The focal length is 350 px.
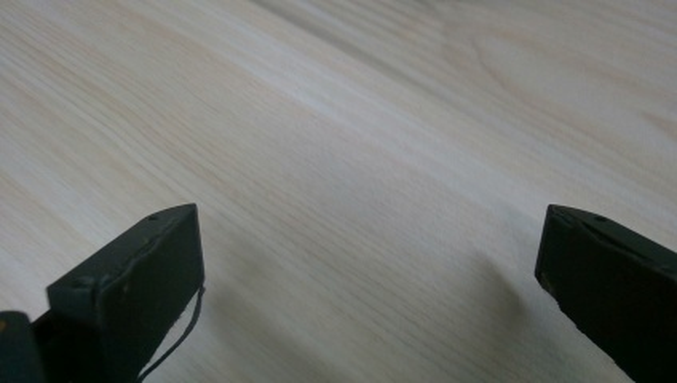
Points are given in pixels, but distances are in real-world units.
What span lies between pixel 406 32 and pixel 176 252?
134mm

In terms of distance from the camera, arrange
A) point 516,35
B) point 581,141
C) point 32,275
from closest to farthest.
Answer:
point 32,275 → point 581,141 → point 516,35

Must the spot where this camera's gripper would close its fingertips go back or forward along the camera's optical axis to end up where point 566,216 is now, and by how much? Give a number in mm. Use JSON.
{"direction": "back", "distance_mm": 34}

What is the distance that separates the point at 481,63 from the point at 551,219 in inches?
3.59

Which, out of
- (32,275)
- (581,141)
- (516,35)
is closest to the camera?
(32,275)

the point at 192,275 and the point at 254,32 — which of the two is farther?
the point at 254,32

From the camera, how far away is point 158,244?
0.067 m

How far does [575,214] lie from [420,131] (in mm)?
66

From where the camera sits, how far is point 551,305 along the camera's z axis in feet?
0.352

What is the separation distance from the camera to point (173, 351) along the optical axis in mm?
102

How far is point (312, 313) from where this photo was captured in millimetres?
106

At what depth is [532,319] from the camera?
106mm

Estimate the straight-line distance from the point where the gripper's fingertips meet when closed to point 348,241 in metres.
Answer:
0.012

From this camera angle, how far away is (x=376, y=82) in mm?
143

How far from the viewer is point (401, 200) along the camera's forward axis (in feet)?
0.399

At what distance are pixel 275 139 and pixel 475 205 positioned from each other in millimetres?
76

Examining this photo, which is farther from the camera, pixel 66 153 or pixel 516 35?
pixel 516 35

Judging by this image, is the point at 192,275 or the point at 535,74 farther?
the point at 535,74

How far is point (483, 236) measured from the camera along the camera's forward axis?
0.116m

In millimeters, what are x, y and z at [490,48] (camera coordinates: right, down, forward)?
(67, -62, 151)

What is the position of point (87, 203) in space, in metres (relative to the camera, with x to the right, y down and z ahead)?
(-0.088, 0.004, 0.120)

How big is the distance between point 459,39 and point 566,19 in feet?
0.174

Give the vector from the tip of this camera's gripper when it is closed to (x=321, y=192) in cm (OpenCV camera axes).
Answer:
(-1.5, -0.6, 1.0)

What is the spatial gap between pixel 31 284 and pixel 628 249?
0.159 meters

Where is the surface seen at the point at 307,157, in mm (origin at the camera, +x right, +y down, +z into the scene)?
(-11, -13, 128)

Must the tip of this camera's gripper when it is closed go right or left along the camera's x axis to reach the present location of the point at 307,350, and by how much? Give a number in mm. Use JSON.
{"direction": "left", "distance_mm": 18}

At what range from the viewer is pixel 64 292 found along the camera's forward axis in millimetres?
52
